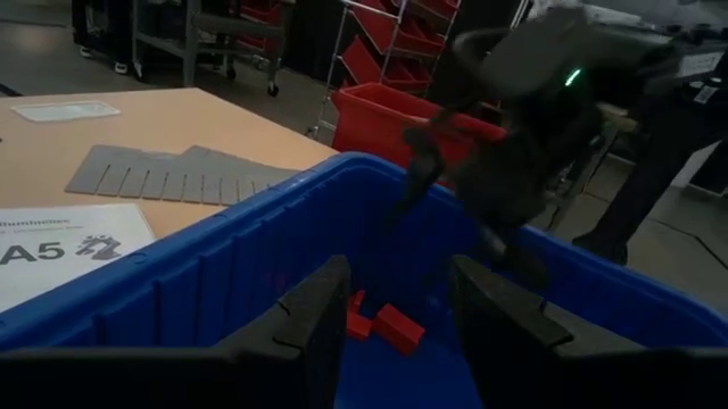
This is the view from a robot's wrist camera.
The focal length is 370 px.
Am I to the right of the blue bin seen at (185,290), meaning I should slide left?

Yes.

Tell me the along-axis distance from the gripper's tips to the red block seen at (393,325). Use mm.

Moving straight along its axis, the tool tip reaches the level of the red block seen at (393,325) after 285 mm.

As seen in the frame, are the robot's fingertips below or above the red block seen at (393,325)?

In the frame, the robot's fingertips are above the red block seen at (393,325).

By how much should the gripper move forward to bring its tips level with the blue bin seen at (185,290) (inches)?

Depth-wise, along the approach, the blue bin seen at (185,290) lies in front of the fingers by 3.9 in.

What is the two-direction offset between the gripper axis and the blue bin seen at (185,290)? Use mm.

Aligning the claw with the blue bin seen at (185,290) in gripper coordinates takes 122 mm to the left and 70 mm down.

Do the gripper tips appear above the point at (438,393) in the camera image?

Yes.

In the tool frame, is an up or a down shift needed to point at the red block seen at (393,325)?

In the gripper's frame, the vertical direction toward the red block seen at (393,325) is down.

